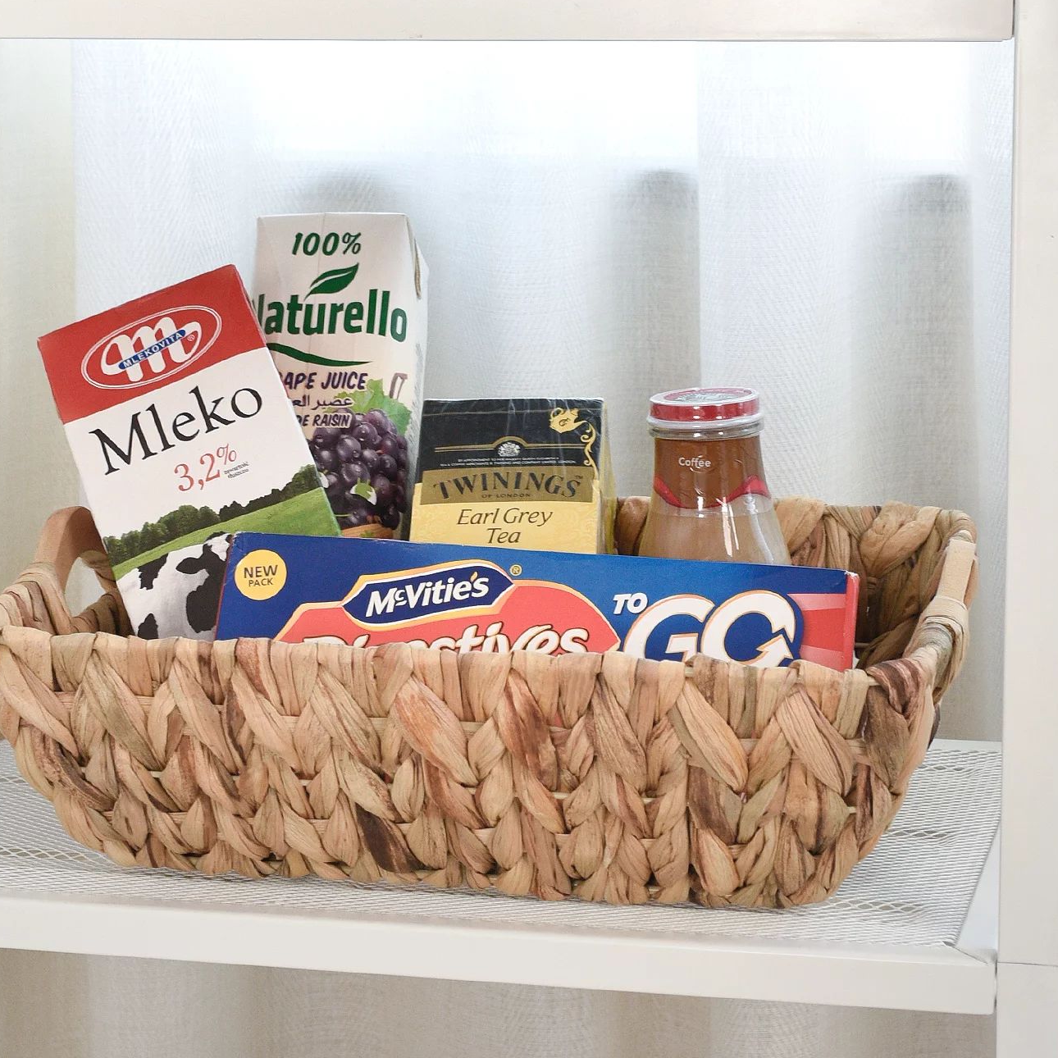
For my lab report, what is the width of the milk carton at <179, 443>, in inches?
About 3.6 inches
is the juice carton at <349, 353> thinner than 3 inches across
Yes
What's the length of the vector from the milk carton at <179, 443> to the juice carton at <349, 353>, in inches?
About 3.7 inches
